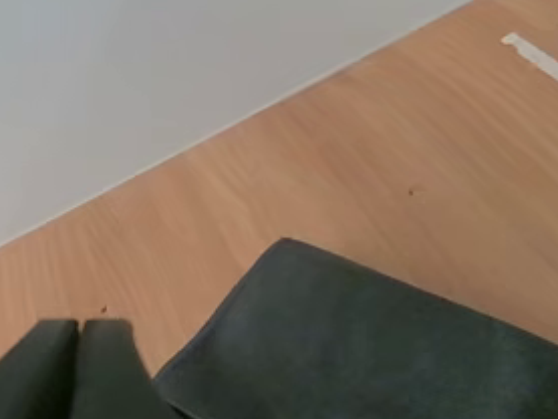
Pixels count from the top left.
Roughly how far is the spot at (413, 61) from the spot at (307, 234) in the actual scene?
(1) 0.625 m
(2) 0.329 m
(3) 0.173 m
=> (3)
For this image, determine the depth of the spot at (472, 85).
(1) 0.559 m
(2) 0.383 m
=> (1)
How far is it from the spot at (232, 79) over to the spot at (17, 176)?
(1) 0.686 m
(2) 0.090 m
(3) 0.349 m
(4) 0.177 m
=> (4)
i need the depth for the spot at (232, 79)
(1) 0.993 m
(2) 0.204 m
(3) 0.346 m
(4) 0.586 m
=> (4)
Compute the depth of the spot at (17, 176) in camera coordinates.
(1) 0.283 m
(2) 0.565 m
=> (2)
